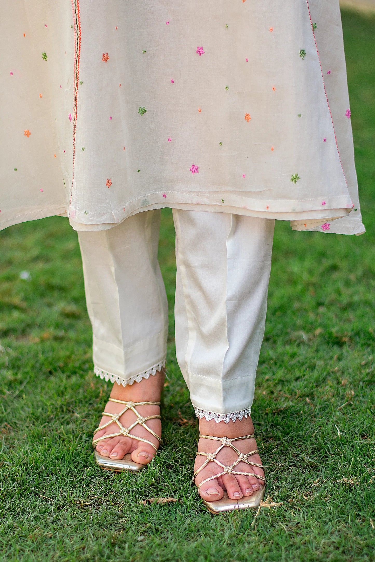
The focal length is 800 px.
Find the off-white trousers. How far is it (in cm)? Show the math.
Pixel: (198, 303)
Opposite edges: (113, 227), (253, 393)
Span in pixels = √((253 - 113)² + (393 - 227)²) = 217 px
True span ≈ 30.1 cm
Depth = focal length × true span / span in pixels = 800 × 30.1 / 217 = 111.0 cm
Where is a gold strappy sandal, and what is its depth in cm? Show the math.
Pixel: (230, 470)
Opposite edges: (221, 437), (238, 508)
Span in pixels = √((238 - 221)² + (508 - 437)²) = 73 px
True span ≈ 9.8 cm
Depth = focal length × true span / span in pixels = 800 × 9.8 / 73 = 107.4 cm
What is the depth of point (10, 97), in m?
1.095
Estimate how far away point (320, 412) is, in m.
1.243
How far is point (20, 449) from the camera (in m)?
1.186
